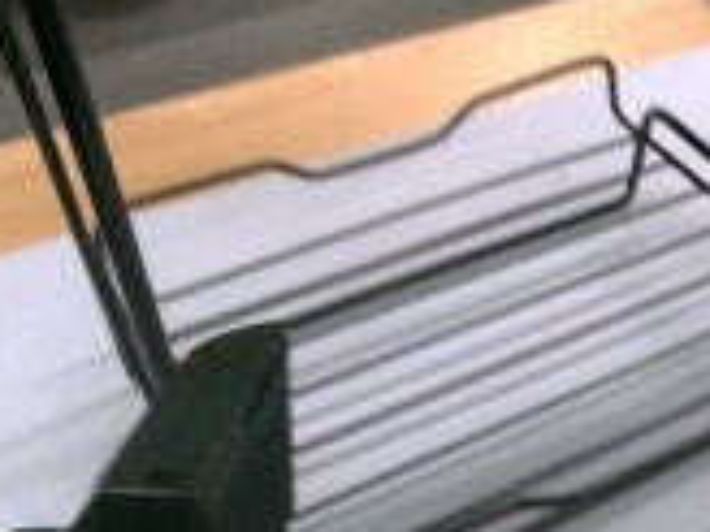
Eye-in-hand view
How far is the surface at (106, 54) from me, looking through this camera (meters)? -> Close to 1.596 m.
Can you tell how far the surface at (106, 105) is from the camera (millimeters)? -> Depth: 1488 mm.
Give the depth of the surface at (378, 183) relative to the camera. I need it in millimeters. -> About 380 mm.
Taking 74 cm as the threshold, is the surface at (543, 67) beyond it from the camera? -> No
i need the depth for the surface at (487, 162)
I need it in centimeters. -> Roughly 38.9 cm.
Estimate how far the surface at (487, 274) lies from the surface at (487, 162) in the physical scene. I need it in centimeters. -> About 6.7 cm, straight-line.
